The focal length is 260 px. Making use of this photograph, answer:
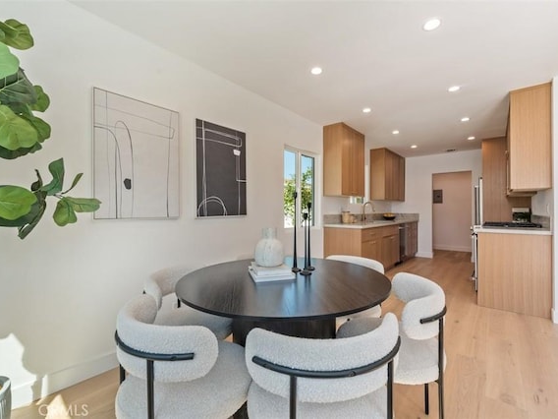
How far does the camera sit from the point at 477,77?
2.62m

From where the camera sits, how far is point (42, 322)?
5.65 feet

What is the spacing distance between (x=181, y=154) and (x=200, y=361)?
6.24ft

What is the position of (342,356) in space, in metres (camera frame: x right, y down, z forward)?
(0.19, 0.43, 0.78)

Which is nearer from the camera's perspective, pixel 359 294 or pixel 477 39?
pixel 359 294

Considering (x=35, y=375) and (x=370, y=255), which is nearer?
(x=35, y=375)

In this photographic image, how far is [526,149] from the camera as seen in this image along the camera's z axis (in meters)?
2.83

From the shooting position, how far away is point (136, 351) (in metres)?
0.90

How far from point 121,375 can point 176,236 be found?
4.14 feet

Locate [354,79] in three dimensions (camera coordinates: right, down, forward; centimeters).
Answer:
(79, -135, 272)

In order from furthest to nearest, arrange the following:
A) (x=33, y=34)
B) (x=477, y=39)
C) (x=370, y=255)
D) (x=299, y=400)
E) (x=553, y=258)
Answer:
(x=370, y=255), (x=553, y=258), (x=477, y=39), (x=33, y=34), (x=299, y=400)

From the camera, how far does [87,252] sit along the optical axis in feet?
6.15

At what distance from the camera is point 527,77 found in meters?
2.60

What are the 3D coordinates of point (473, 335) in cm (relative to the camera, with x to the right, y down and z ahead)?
(181, 117, 239)

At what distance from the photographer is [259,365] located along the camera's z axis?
0.84m

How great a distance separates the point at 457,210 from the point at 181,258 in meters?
7.66

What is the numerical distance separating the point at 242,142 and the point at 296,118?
1.21m

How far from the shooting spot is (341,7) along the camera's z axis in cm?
175

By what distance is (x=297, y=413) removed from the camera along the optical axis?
860 millimetres

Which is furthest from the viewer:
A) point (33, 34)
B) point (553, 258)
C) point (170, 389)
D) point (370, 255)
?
point (370, 255)

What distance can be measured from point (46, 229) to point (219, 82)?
1.95 metres

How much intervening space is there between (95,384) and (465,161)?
7173 millimetres

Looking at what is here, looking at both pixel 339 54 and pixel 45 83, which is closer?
pixel 45 83
